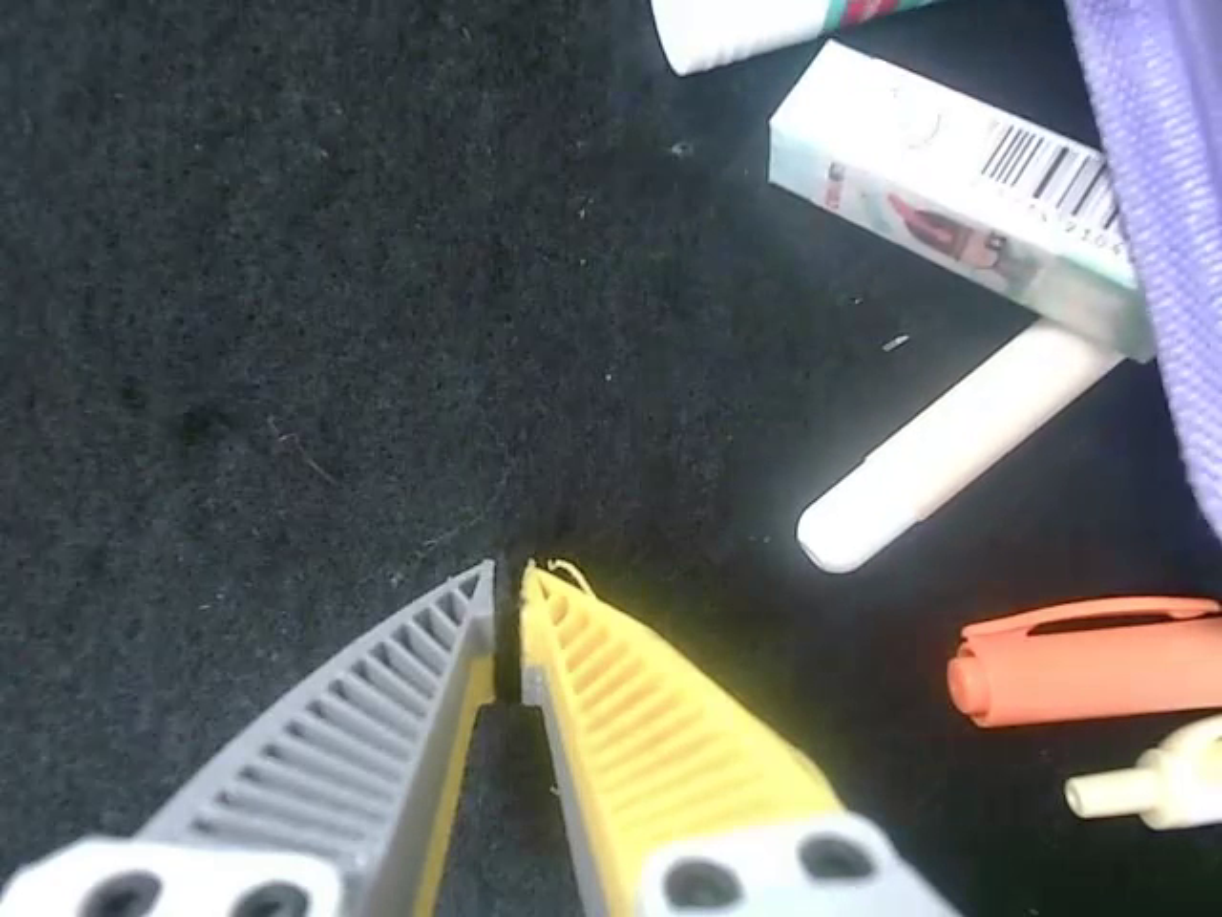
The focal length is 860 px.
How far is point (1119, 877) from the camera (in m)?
0.14
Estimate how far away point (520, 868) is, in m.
0.15
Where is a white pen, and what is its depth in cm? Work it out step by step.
Location: (957, 449)
Endpoints: (808, 557), (1080, 340)
Size in the image = √((1080 − 808)² + (557 − 340)²) = 348 px
True size ≈ 5.7 cm
Depth = focal length × true size / size in the image = 860 × 5.7 / 348 = 14.1 cm
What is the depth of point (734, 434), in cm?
15.1
